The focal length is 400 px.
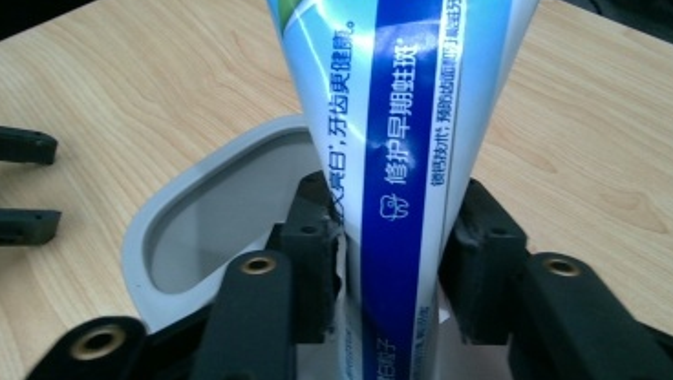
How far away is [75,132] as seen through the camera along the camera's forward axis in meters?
0.300

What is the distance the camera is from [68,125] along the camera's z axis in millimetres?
305

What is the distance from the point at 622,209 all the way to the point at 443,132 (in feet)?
0.746

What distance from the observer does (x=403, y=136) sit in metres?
0.060

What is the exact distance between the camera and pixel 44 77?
33.9 cm

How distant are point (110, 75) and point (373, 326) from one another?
34.6cm

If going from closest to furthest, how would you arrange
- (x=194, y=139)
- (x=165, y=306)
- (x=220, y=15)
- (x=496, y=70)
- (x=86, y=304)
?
(x=496, y=70) < (x=165, y=306) < (x=86, y=304) < (x=194, y=139) < (x=220, y=15)

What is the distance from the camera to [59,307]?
0.732 feet

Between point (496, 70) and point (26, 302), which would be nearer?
point (496, 70)

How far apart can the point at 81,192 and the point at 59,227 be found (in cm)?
2.6

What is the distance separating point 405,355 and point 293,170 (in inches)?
2.99

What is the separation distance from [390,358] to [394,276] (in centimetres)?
1.7

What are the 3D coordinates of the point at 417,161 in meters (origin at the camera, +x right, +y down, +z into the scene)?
(0.013, -0.004, 0.061)

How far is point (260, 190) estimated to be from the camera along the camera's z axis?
13.1cm

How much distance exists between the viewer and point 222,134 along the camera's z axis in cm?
28.4

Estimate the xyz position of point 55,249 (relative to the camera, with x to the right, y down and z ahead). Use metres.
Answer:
(-0.167, 0.036, 0.244)

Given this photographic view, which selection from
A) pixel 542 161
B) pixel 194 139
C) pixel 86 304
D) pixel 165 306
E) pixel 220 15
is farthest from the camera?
pixel 220 15

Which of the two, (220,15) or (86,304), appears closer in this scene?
(86,304)

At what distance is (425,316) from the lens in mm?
70

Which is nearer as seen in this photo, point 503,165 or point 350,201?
point 350,201

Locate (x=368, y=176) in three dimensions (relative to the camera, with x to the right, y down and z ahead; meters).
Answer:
(0.005, -0.002, 0.063)

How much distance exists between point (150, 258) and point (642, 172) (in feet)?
0.907

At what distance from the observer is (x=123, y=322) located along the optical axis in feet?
0.204
